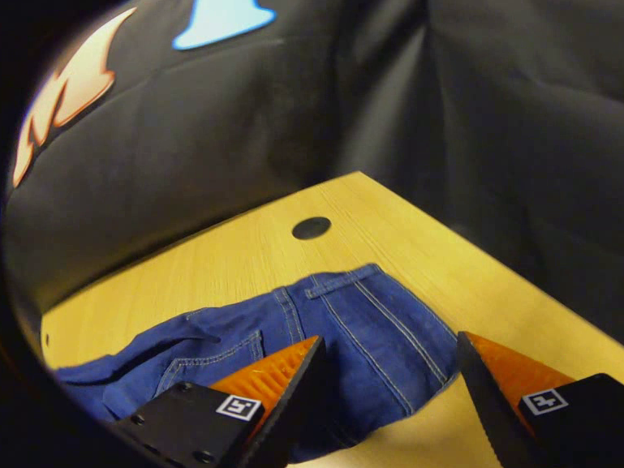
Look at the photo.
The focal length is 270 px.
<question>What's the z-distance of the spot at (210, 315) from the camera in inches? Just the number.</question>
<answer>9.6</answer>
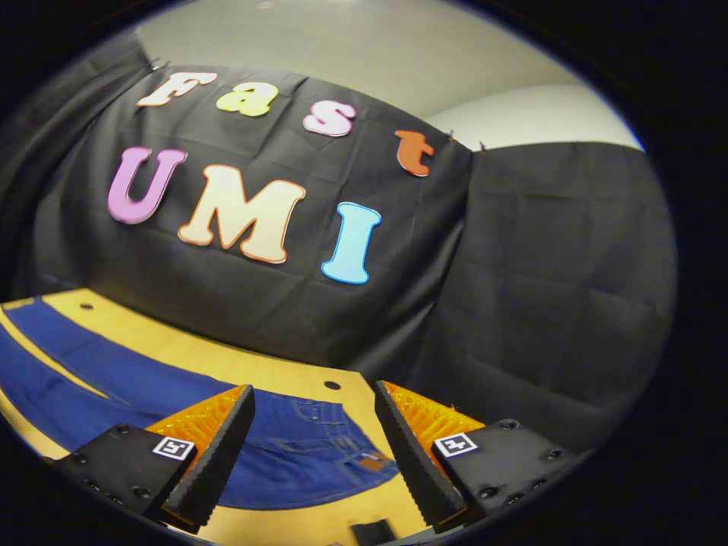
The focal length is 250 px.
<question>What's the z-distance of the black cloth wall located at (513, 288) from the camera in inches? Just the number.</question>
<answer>31.0</answer>
